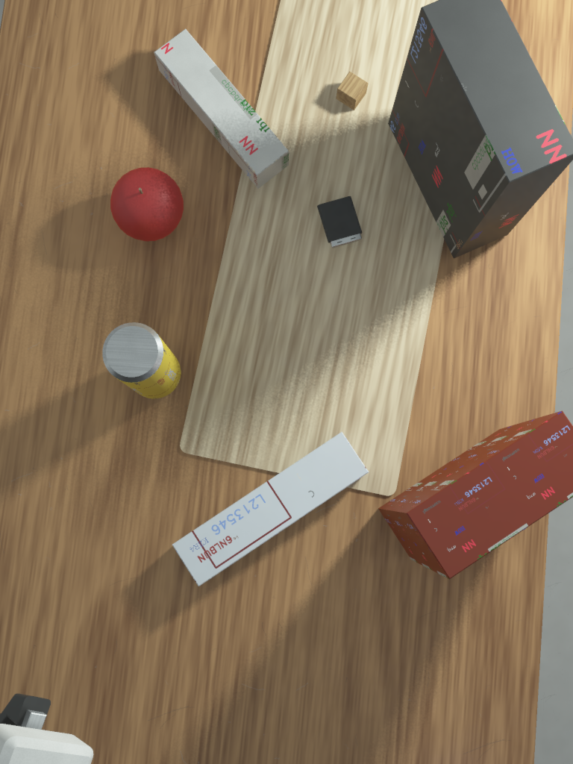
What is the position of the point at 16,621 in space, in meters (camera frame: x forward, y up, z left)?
(0.821, -0.236, 0.266)

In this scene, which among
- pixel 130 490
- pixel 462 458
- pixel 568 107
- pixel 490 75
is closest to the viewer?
pixel 490 75

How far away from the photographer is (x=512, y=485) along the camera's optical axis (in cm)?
64.7

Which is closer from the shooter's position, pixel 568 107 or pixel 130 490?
pixel 130 490

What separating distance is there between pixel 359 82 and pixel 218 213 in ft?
0.659

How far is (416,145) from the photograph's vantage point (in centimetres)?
82.9

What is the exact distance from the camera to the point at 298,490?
801mm

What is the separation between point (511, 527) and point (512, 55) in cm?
37.5

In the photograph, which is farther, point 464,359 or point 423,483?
point 464,359

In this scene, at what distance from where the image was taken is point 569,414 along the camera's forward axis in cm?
165.7

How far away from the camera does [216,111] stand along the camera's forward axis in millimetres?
848

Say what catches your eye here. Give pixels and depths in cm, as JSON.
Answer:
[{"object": "plug", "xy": [340, 221], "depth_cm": 86.4}, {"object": "can", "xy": [141, 360], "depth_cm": 72.0}]

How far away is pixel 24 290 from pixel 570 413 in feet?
3.813

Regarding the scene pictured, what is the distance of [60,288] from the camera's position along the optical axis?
34.06 inches

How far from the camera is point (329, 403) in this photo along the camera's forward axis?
0.848 metres

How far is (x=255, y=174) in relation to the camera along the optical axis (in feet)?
2.760

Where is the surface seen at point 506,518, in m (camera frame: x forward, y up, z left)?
(0.644, -0.106, -0.170)

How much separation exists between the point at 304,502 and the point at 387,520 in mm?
86
